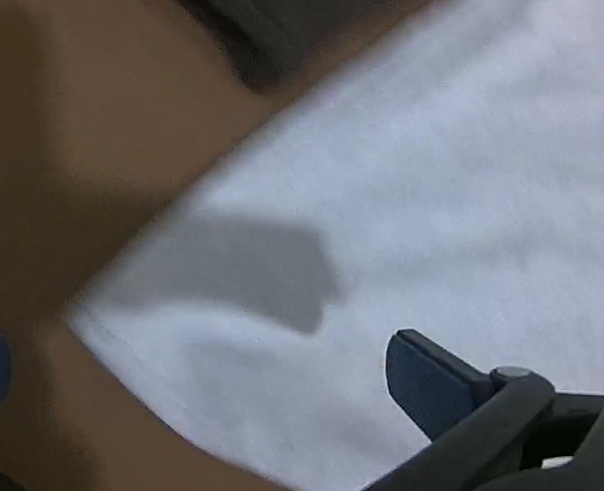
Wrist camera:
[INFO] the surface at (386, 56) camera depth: 22.5 cm.
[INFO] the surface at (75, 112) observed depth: 18.6 cm.
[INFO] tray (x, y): Tray not found.
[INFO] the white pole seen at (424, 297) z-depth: No white pole in view.
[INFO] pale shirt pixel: (550, 181)
